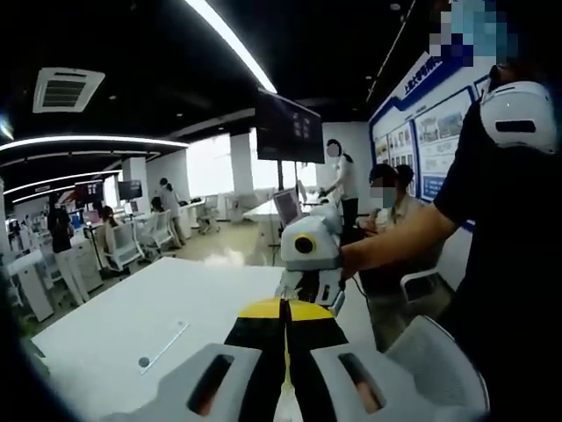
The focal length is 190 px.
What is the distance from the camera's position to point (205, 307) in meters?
0.577

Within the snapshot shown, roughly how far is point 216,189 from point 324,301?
5.616m

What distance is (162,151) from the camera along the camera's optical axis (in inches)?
210.36

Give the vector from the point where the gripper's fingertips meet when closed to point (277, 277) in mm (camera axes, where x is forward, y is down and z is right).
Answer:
(663, 242, -31)

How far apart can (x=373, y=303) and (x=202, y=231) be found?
4374 millimetres

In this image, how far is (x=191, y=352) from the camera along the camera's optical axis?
355 millimetres

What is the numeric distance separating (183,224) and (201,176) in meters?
2.005

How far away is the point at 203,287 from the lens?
71.8 cm

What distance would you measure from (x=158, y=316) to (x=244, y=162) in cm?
500.8

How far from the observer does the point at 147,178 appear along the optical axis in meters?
5.696

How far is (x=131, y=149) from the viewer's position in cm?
419.1

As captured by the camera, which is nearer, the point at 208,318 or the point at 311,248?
the point at 311,248

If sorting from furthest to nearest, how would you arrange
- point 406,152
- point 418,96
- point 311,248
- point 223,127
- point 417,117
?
point 223,127, point 406,152, point 417,117, point 418,96, point 311,248

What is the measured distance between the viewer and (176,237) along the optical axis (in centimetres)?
333.5

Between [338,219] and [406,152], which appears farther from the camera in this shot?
[406,152]

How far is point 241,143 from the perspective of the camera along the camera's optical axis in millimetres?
5071

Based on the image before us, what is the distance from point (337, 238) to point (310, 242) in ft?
0.134

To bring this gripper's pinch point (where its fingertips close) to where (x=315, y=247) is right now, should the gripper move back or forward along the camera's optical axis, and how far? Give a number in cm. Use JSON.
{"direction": "forward", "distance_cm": 9.8}

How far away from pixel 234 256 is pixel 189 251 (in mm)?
1075

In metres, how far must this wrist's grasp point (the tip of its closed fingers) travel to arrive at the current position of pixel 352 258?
0.195

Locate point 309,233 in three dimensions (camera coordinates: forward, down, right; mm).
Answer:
(222, 27, 30)

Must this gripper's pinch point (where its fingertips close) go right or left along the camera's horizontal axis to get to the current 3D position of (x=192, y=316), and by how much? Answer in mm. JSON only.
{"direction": "left", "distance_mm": 318}

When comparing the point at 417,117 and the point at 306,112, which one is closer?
the point at 306,112

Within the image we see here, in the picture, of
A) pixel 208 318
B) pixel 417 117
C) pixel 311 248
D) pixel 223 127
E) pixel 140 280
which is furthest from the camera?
pixel 223 127

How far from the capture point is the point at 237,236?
4.117m

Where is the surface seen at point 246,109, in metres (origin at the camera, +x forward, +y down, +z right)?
(3.816, -2.367, -0.894)

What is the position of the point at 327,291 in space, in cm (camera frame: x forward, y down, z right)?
(20.0, 9.4, 5.1)
